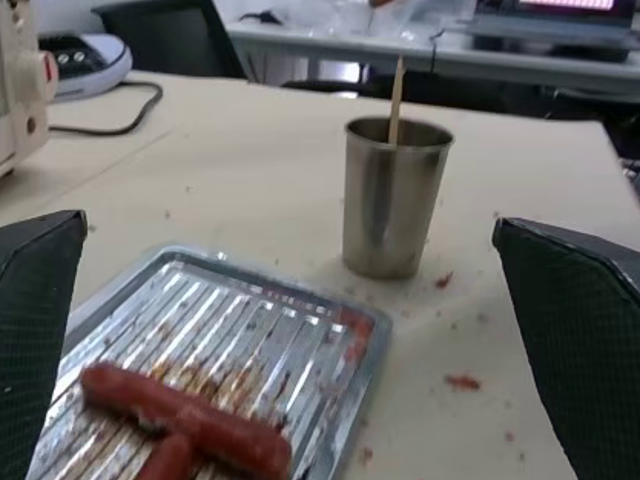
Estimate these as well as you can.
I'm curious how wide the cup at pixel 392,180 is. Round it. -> 5cm
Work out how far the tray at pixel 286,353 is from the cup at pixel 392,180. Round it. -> 11cm
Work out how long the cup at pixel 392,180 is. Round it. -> 10cm
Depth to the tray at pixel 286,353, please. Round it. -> 29cm
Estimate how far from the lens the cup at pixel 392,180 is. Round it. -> 33cm
